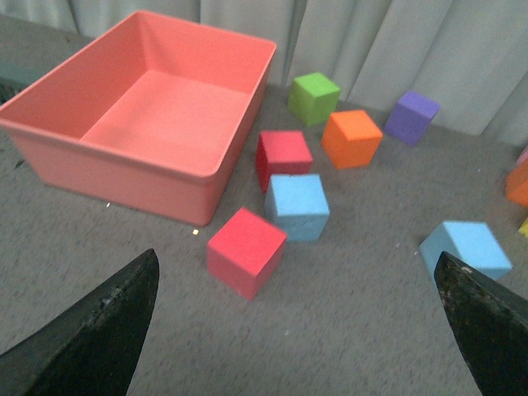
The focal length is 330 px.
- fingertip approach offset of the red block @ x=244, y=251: 17.3 cm
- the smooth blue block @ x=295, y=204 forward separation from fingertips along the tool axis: 24.1 cm
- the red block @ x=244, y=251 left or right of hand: Left
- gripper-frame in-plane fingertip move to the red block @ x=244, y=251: 2.8 cm to the left, 13.3 cm down
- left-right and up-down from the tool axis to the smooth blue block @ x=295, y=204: 2.6 cm to the right, 12.0 cm down
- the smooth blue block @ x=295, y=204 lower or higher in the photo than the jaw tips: Higher
